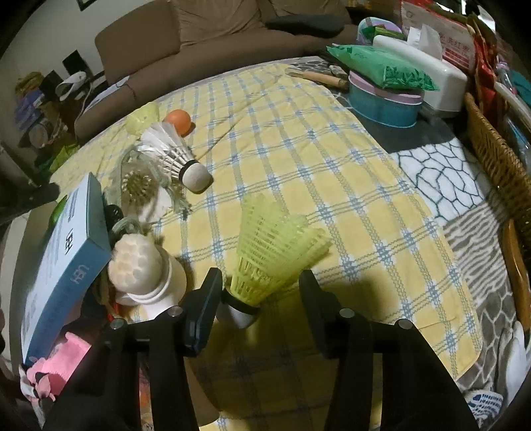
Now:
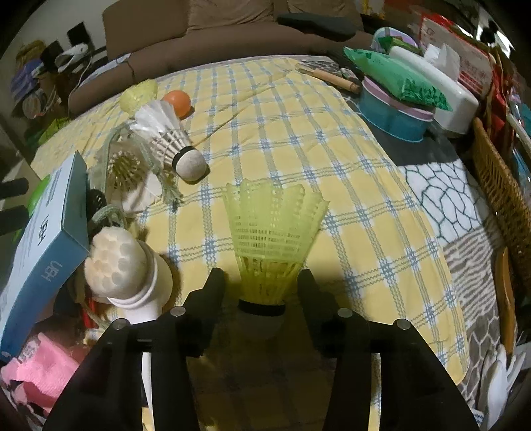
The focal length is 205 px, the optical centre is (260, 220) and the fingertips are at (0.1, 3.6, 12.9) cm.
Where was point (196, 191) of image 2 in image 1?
[202, 199]
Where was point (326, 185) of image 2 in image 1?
[320, 180]
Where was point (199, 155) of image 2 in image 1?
[202, 167]
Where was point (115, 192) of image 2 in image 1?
[131, 207]
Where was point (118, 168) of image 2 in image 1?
[131, 186]
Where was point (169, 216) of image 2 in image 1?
[181, 224]
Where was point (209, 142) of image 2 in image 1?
[211, 154]
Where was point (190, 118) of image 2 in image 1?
[192, 134]
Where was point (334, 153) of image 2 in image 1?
[326, 149]
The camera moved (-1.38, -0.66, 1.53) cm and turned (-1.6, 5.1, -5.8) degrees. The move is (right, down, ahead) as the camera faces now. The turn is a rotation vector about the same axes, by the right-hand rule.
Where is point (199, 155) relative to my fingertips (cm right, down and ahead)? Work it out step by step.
Match in image 1: (202, 167)
Lens distortion: too large to triangulate
Depth by eye ≈ 15.8 cm
Right of the camera ≈ -5.0 cm
Down from the camera ≈ -5.3 cm
Offset = (right, down, depth) − fingertips = (-5.0, -5.3, 15.8) − (0.1, 3.6, 12.9) = (-5.1, -8.9, 2.9) cm
Is that point where the fingertips would close? no
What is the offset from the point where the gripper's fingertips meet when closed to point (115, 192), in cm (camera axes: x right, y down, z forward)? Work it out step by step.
Match in image 1: (131, 207)
Lens distortion: too large to triangulate
Depth by eye ≈ 15.4 cm
Right of the camera ≈ -13.4 cm
Down from the camera ≈ -2.5 cm
Offset = (right, down, depth) − fingertips = (-13.4, -2.5, 15.4) − (0.1, 3.6, 12.9) = (-13.5, -6.1, 2.5) cm
Is that point where the fingertips would close? no
